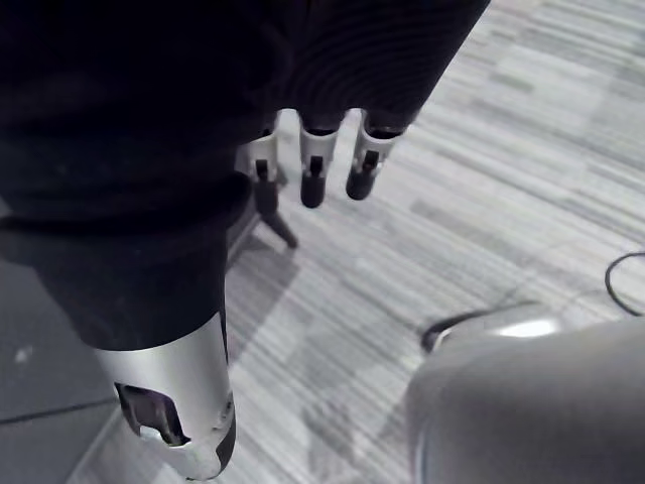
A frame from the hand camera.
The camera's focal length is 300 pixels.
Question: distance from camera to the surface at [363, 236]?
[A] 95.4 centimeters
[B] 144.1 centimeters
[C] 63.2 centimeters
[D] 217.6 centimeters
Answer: C

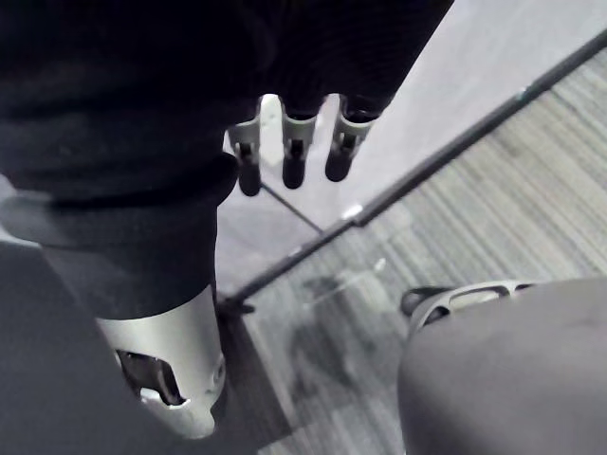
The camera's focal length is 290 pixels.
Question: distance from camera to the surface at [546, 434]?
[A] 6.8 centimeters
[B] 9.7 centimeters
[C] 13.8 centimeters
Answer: B

